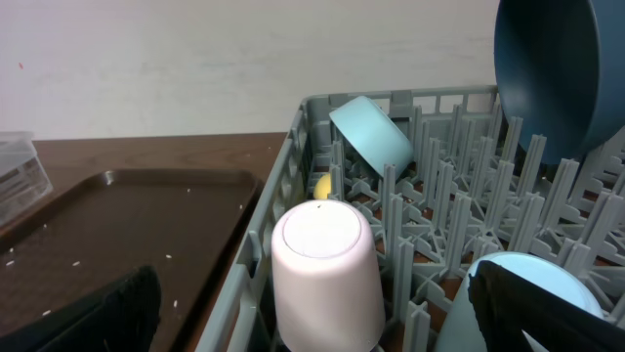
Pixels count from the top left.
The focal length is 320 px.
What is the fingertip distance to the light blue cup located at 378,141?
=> 27.1 centimetres
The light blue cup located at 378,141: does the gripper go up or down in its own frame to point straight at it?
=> down
